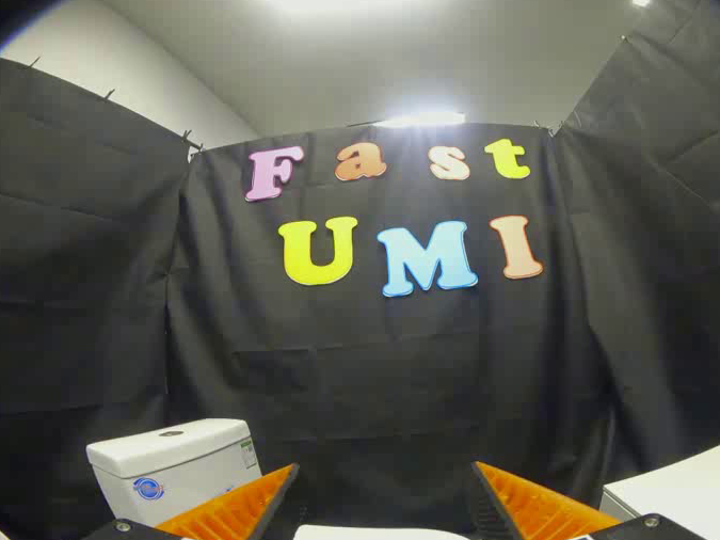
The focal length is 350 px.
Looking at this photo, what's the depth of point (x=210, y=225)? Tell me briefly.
It's about 1.39 m away.
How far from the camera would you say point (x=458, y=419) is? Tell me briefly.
That's 1.06 m.
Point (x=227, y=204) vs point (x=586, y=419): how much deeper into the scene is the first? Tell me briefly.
Roughly 0.47 m.
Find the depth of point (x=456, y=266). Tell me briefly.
It's about 1.28 m away.
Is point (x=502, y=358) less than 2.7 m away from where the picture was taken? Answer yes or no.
Yes.
